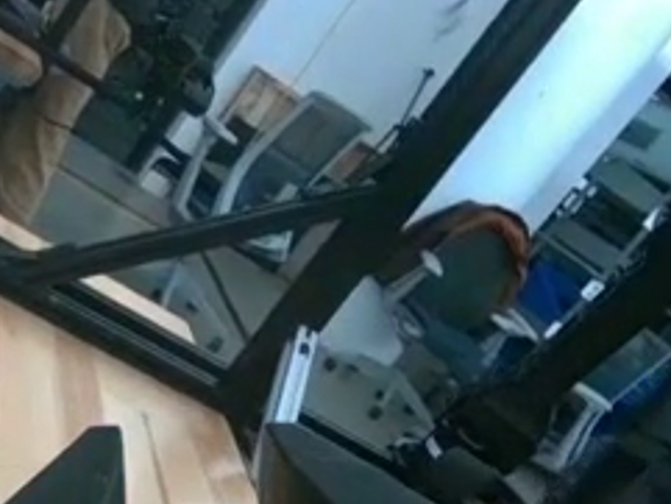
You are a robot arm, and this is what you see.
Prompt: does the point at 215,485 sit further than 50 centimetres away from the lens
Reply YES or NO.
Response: YES

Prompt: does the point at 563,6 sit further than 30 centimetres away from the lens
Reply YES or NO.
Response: YES

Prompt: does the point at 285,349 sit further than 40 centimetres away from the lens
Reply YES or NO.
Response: YES

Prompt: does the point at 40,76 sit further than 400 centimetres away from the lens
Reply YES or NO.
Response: NO

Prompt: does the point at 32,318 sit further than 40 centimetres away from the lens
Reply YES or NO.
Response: YES

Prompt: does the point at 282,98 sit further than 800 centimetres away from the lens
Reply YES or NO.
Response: NO

